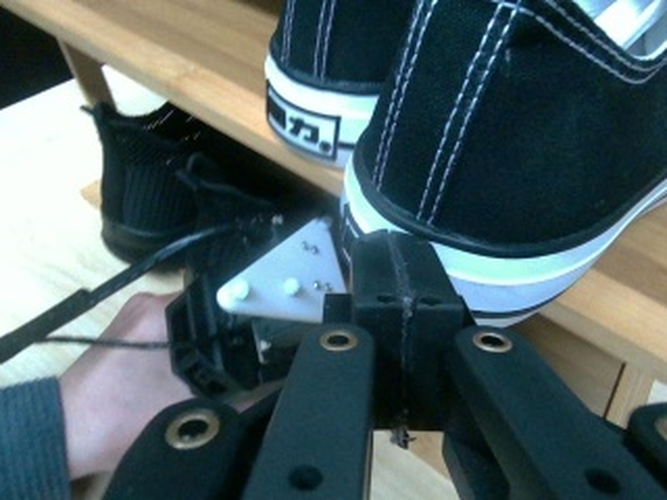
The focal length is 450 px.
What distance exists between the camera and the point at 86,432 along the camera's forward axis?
0.712 ft

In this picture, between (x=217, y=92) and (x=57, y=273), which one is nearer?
(x=217, y=92)

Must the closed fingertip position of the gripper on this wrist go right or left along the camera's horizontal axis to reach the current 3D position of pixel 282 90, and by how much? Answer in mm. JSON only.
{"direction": "left", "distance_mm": 28}

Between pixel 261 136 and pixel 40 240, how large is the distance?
298mm

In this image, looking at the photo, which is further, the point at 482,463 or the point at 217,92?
the point at 217,92

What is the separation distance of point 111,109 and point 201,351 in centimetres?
17.9

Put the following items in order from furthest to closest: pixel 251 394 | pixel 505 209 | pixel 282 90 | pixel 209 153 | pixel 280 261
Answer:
pixel 209 153 > pixel 251 394 > pixel 280 261 > pixel 282 90 > pixel 505 209

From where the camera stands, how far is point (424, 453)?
0.930 ft

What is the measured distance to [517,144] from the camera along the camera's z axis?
0.11m

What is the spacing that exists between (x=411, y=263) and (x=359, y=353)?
2.9cm

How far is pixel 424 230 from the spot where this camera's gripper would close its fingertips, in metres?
0.02

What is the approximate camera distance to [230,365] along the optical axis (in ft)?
0.69

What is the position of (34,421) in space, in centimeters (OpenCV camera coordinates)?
(-13.8, 7.9, 21.1)

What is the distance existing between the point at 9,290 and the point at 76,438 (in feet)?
0.63

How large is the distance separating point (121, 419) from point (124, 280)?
7.1cm

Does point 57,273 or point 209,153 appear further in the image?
point 57,273

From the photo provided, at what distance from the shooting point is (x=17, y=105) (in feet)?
1.63

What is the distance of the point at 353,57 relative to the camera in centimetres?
13.8

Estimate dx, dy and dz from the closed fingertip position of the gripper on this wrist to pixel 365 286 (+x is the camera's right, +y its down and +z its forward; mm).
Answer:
(-5, 1, -26)

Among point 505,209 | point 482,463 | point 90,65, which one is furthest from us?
point 90,65

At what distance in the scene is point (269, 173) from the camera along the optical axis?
10.31 inches

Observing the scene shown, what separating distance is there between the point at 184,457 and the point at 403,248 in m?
0.07

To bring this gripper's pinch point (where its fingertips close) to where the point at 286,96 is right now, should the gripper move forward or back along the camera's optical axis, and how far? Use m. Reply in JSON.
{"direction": "forward", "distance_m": 0.037}

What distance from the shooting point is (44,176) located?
42.9cm

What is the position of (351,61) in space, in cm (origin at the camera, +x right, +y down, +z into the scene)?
(0.6, -5.8, 13.9)

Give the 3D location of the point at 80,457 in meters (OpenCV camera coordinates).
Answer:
(-0.120, 0.099, 0.217)

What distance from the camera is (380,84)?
5.71 inches
